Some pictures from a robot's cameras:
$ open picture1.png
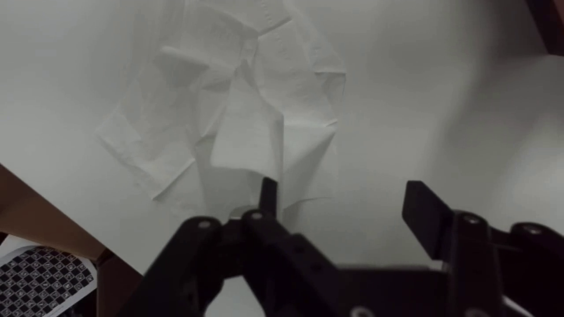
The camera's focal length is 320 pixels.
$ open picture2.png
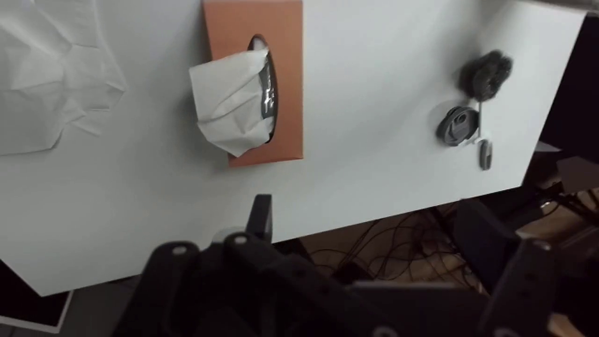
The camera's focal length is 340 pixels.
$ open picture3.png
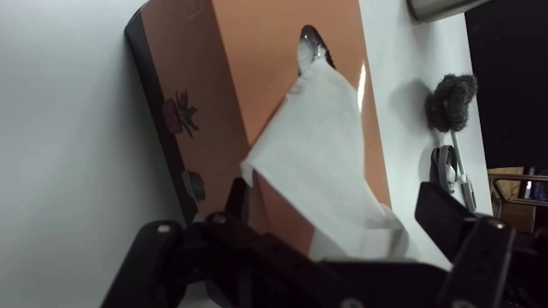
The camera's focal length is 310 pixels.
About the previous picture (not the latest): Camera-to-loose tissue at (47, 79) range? 500mm.
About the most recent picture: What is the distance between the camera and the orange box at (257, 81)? 161mm.
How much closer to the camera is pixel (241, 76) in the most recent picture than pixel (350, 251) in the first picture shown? 245mm.
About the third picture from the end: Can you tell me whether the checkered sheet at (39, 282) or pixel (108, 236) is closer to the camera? Pixel (108, 236).
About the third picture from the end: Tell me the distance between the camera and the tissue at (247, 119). 312mm.
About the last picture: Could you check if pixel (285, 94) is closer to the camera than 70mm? No.
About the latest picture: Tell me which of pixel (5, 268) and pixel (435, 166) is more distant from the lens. Pixel (435, 166).
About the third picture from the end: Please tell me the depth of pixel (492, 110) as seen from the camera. 314mm.
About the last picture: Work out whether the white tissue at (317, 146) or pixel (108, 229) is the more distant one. Pixel (108, 229).
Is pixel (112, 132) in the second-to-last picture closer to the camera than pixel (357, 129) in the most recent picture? No.
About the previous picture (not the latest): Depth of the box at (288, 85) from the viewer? 468mm.
